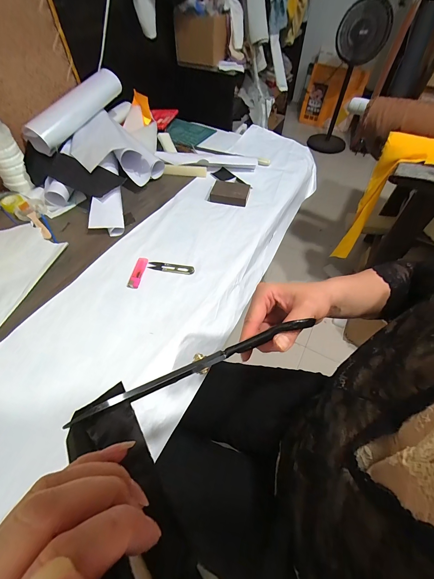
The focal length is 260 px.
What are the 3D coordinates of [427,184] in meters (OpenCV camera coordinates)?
(0.621, -0.308, 0.751)

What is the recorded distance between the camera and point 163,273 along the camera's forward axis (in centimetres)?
54.5

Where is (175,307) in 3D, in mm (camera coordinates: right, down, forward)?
(-80, 35, 490)

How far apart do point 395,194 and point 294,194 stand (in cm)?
86.7

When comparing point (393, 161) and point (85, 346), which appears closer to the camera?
point (85, 346)

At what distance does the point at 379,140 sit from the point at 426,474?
3.707 ft

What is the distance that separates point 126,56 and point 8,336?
1.400m

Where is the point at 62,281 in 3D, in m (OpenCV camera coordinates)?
(-0.321, -0.016, 0.532)

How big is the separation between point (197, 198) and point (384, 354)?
1.927 ft

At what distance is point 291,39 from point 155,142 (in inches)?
48.11

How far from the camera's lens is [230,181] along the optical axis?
0.719 meters

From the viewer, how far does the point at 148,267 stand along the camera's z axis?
55.7 cm

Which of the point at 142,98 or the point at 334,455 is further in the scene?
the point at 142,98

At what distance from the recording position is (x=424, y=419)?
20.3 cm

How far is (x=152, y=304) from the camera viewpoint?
0.496 m

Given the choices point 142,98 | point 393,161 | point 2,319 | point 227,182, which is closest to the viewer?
point 2,319

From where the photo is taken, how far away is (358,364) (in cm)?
29.5

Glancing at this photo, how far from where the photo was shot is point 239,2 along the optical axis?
1078mm

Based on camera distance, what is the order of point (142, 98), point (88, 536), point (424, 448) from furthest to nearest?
point (142, 98)
point (424, 448)
point (88, 536)

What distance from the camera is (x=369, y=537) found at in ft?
0.638

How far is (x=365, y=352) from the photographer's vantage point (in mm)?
305

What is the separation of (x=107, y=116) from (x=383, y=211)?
142.6 centimetres

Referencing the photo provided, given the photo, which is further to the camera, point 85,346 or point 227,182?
point 227,182
